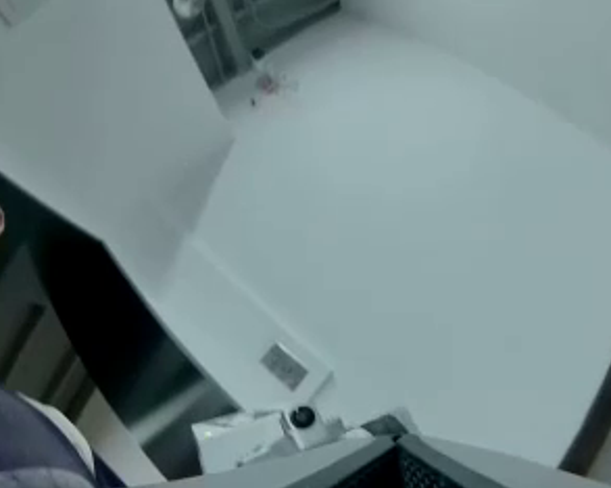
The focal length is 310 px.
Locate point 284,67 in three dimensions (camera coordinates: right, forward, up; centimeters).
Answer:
(-21.7, 245.2, 138.7)

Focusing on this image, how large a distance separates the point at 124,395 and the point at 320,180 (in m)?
1.452

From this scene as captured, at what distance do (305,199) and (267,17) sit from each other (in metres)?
1.736

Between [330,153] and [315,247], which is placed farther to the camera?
[330,153]

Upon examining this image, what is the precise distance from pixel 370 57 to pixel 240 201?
1532 mm

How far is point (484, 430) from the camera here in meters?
1.102

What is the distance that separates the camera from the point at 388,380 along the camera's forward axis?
4.291 ft

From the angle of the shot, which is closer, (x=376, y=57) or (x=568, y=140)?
(x=568, y=140)

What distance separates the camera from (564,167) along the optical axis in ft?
5.078

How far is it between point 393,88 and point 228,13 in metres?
1.288

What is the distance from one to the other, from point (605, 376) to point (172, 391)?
2.032m

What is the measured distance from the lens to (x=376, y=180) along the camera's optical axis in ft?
5.801

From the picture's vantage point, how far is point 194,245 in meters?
1.854

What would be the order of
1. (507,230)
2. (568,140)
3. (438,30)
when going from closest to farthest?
1. (507,230)
2. (568,140)
3. (438,30)

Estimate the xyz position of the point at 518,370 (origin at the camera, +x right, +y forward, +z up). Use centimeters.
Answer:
(96.6, 116.4, -58.7)

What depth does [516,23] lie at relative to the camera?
1601mm

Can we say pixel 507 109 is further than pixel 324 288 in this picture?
Yes

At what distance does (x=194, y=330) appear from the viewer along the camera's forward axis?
64.24 inches

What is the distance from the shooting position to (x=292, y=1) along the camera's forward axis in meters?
2.452

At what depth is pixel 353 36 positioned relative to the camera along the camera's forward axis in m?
2.512

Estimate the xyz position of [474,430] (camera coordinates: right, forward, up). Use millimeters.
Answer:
(714, 1116, -840)

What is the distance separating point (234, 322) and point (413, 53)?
2.351 m

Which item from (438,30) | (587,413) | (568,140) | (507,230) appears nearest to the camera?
(587,413)
